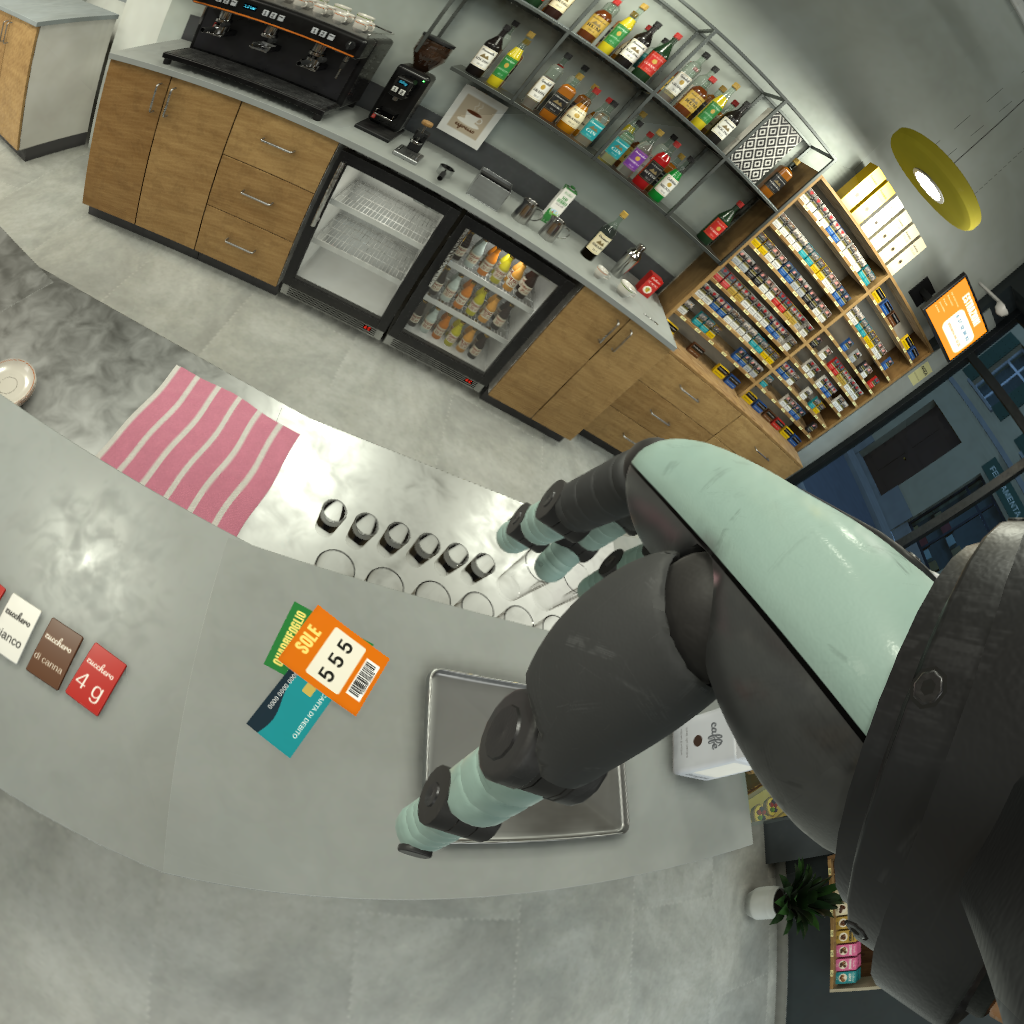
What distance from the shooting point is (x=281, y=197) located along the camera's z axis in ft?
5.804

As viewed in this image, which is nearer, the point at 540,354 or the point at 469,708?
the point at 469,708

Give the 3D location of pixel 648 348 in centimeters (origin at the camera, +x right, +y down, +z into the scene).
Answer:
(67.7, -81.1, 236.2)

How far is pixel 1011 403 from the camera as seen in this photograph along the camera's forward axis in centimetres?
210.8

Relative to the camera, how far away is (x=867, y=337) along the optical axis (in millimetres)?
2465

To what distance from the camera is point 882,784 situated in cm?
3.3

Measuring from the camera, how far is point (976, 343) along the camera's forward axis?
241.3 centimetres

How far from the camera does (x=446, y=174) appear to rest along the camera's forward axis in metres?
1.831

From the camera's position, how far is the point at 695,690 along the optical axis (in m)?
0.072

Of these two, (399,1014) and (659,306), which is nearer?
(399,1014)

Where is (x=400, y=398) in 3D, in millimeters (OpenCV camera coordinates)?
(-548, -558, 2406)

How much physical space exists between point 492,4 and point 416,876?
2874mm

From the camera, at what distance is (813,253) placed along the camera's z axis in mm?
2131

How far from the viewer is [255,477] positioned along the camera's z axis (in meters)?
0.821

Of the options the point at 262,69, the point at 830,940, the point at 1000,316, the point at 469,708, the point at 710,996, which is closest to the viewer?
the point at 469,708

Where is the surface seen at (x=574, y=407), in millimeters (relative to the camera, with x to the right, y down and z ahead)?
(340, -568, 2698)

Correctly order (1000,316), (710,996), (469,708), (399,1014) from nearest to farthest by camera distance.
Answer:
(469,708) < (399,1014) < (710,996) < (1000,316)

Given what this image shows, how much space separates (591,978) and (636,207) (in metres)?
3.581

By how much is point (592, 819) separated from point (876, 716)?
2.137ft

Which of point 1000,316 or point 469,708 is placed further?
point 1000,316

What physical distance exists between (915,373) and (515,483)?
301.7 cm

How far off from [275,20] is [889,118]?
298.4 cm

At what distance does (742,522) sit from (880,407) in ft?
13.428
